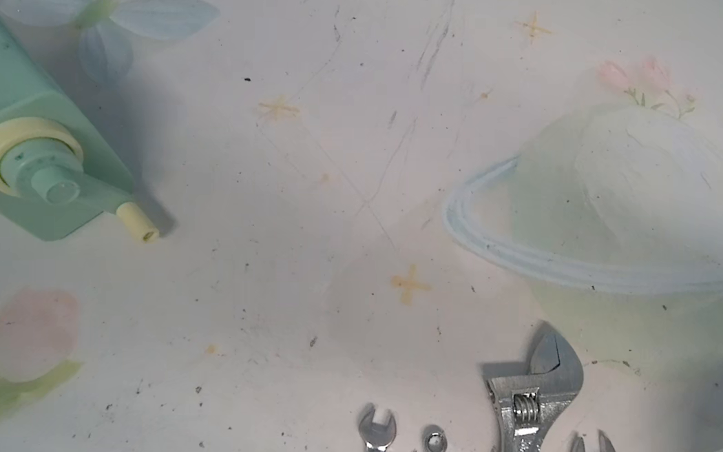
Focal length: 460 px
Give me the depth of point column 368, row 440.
24.0 cm.

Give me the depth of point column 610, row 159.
31.1 cm.

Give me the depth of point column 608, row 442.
22.9 cm.

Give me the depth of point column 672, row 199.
29.7 cm.

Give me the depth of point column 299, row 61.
34.2 cm.

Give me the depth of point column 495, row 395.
23.7 cm.

